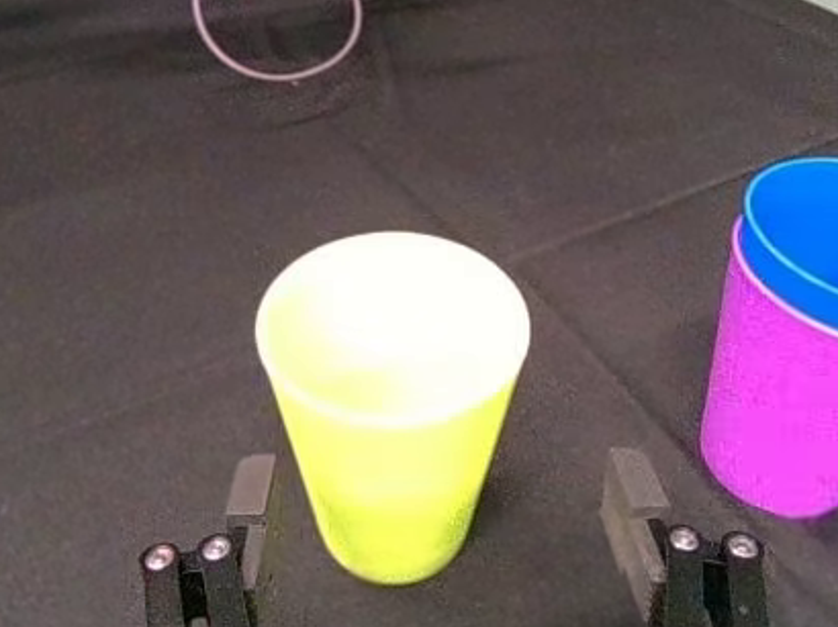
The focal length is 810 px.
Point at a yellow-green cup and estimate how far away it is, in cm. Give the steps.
Pixel: (389, 333)
Endpoints: (324, 540), (423, 235)
Span in pixels = sqrt((423 - 324)^2 + (540 - 235)^2) = 321 px
Physical span ≈ 8.8 cm
Distance = focal length * physical span / span in pixels = 810 * 8.8 / 321 = 22.2 cm
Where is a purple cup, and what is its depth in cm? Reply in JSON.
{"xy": [806, 405], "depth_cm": 20.2}
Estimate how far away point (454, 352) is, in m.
0.21
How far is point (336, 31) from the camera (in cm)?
50.4
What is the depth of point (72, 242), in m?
0.34
